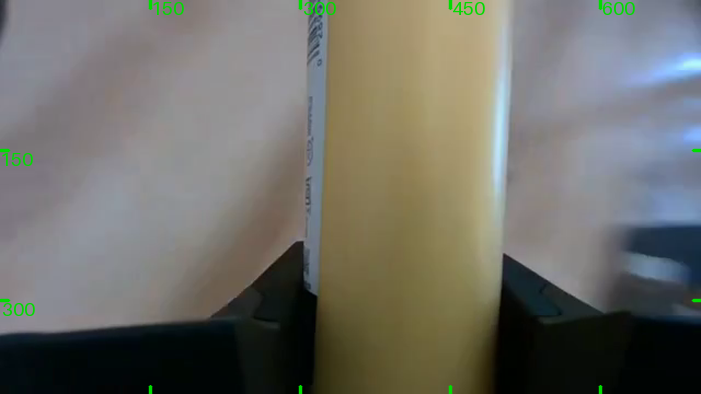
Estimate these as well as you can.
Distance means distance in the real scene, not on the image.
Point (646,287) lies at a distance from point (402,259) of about thirty-seven centimetres.
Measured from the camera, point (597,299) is twenty-nine centimetres away.
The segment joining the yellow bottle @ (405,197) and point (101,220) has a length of fifteen centimetres.
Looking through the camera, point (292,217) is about nineteen centimetres away.
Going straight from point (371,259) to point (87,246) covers fifteen centimetres.
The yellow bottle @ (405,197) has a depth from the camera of seven centimetres.
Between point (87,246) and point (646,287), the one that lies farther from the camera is point (646,287).
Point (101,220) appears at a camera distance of sixteen centimetres.
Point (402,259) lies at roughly seven centimetres from the camera.
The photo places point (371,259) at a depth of seven centimetres.
